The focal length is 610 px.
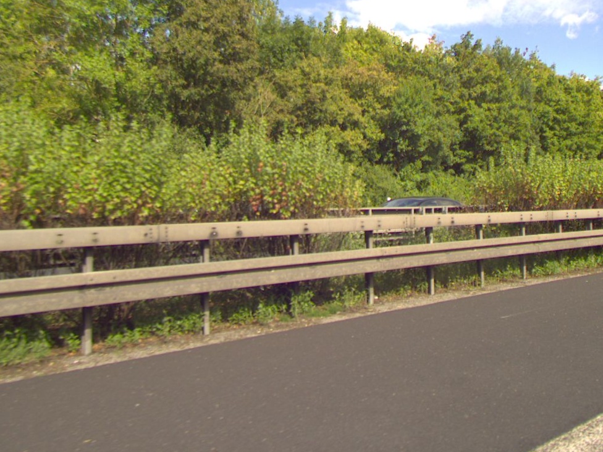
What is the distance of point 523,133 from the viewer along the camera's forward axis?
4114 cm

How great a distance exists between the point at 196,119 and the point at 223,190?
22.2 m

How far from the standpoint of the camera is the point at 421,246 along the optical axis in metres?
8.79

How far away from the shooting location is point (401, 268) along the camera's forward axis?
9.71 meters

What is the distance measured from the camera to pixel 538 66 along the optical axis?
162 feet

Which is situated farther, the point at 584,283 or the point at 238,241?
the point at 584,283

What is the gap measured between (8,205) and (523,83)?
4403cm

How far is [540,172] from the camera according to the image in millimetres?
11723

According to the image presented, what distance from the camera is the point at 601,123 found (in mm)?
48806

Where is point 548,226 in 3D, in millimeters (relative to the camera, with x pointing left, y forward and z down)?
(-5175, 12626, 6)

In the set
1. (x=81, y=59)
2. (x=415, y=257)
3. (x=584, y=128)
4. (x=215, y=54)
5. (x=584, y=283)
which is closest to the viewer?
(x=415, y=257)

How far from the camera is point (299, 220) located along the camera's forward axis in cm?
772

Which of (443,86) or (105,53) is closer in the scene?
(105,53)

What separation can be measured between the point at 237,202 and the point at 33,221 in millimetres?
2907

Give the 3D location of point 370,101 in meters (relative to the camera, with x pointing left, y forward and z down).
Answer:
(-4.05, 35.33, -7.00)

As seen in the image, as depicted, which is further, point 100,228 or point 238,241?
point 238,241

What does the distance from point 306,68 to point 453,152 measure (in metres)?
11.3

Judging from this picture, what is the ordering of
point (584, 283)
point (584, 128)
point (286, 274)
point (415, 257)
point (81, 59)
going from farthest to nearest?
point (584, 128), point (81, 59), point (584, 283), point (415, 257), point (286, 274)

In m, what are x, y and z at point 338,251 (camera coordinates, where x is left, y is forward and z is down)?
(-0.58, 9.61, 0.38)

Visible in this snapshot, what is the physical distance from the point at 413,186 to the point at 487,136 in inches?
343

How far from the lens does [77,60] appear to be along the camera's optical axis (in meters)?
23.4

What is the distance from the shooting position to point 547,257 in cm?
1186

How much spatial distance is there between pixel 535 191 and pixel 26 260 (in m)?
9.29
